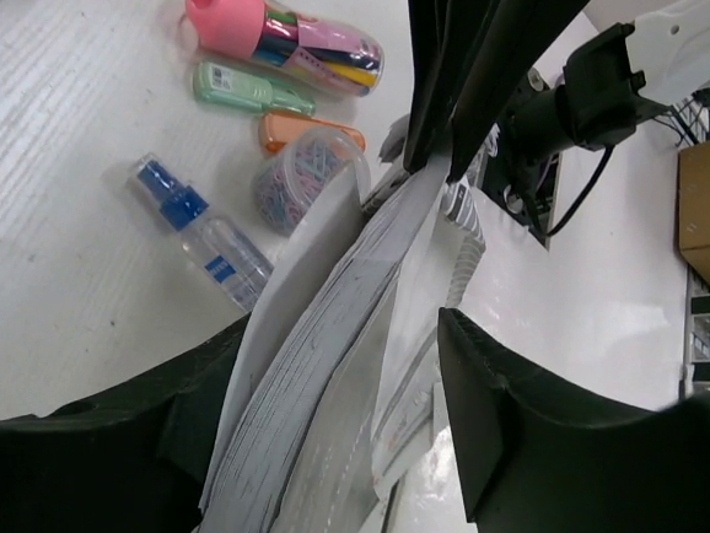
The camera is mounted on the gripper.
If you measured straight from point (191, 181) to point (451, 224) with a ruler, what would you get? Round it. 7 inches
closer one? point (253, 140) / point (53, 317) point (53, 317)
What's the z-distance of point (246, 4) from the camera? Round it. 11 inches
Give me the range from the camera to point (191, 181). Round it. 12 inches
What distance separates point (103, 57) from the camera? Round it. 11 inches
